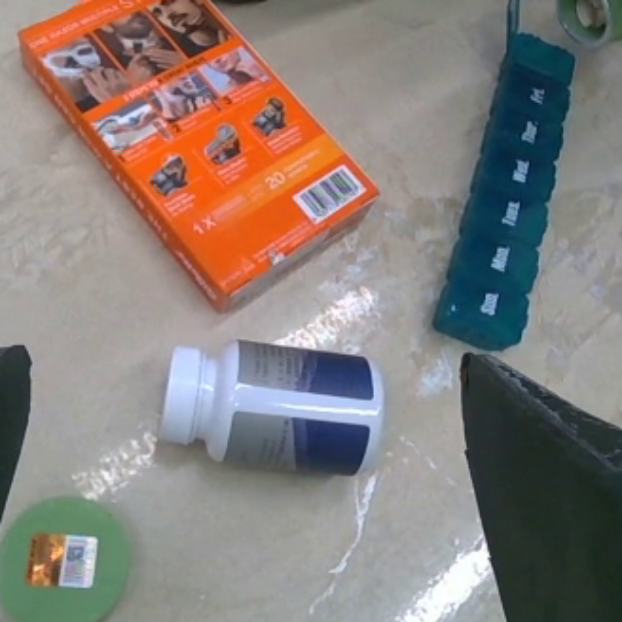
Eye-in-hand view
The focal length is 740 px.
Does reaching the orange box at (215, 150) mean moving the hand left or right?
[A] left
[B] right
Answer: [A]
How far in front of the end effector tip, along its axis, is the white bottle at (268, 406)?
[A] 3.0cm
[B] 6.4cm
Answer: [B]
Tell me how much farther the gripper must advance to line up with the orange box at (215, 150).
[A] 6.3cm
[B] 11.1cm
[C] 19.6cm
Answer: [C]
Compute the lateral displacement of the white bottle at (268, 406) from the center of the fingertips. Give it in cm.
Answer: 0.3cm to the right.
